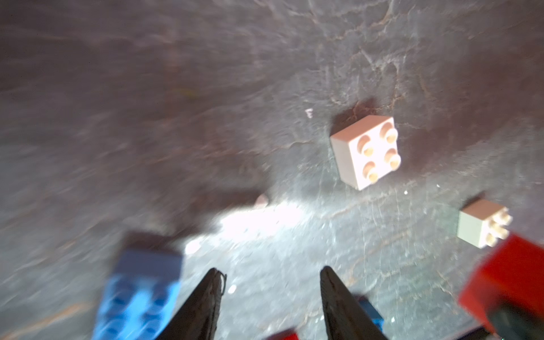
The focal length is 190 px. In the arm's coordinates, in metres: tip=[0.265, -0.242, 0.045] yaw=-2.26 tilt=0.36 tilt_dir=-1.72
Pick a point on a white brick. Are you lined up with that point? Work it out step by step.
White brick: at (366, 151)
Spot straight below the gripper: (254, 235)
Offset right in the picture ≈ 0.063 m
Offset up in the picture ≈ 0.054 m
Picture right, in the arm's axes = (cos(yaw), sin(yaw)) = (cos(-2.26), sin(-2.26)) = (-0.636, -0.772)
Picture up, in the arm's axes = (-sin(yaw), cos(yaw)) = (0.772, -0.636)
Move = offset right · picture right + offset up · picture up = 0.063 · (-0.636, -0.772) + 0.054 · (0.772, -0.636) = (0.002, -0.083) m
Target = tip + move = (0.265, -0.242) + (0.002, -0.083) = (0.267, -0.325) m
Distance to move = √(0.002² + (-0.083)²) = 0.083 m
Lined up (within 0.02 m)? 0.083 ≥ 0.02, so no
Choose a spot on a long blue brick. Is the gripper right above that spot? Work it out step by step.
Long blue brick: at (138, 291)
Spot straight below the gripper: (254, 235)
Offset right in the picture ≈ -0.061 m
Offset up in the picture ≈ -0.003 m
Picture right, in the arm's axes = (cos(yaw), sin(yaw)) = (cos(-2.26), sin(-2.26)) = (-0.636, -0.772)
Picture up, in the arm's axes = (-sin(yaw), cos(yaw)) = (0.772, -0.636)
Move = offset right · picture right + offset up · picture up = -0.061 · (-0.636, -0.772) + (-0.003) · (0.772, -0.636) = (0.036, 0.049) m
Target = tip + move = (0.265, -0.242) + (0.036, 0.049) = (0.301, -0.193) m
Distance to move = √(0.036² + 0.049²) = 0.061 m
Lined up (within 0.02 m)? 0.061 ≥ 0.02, so no
